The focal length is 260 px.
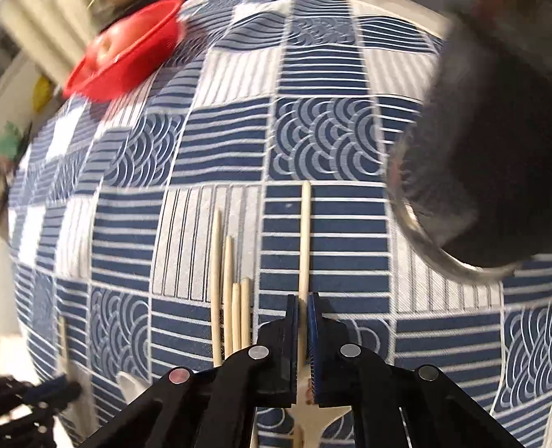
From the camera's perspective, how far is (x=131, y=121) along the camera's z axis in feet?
0.679

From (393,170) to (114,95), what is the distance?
0.292 m

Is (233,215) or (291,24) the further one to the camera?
(291,24)

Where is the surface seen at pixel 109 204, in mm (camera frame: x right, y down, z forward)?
(-139, -18, 180)

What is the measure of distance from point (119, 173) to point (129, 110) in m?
0.082

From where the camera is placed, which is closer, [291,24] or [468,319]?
[468,319]

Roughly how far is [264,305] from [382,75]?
0.186 metres

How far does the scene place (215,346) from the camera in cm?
12.8

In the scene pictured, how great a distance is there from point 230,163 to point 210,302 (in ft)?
0.289

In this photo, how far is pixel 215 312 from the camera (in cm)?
13.5

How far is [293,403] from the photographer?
6.5 centimetres

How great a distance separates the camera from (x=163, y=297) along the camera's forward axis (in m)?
0.145

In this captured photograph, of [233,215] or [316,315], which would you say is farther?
[233,215]

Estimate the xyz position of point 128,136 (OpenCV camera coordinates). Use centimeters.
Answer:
(-13.8, -8.2, 20.0)

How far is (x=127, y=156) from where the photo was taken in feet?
0.627

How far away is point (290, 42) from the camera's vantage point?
7.75 inches

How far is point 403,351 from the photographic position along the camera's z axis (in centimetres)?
10.7

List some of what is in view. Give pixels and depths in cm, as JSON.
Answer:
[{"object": "pale spoon", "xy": [310, 427], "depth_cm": 9.9}, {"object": "red bowl", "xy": [128, 55], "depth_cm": 17.3}]
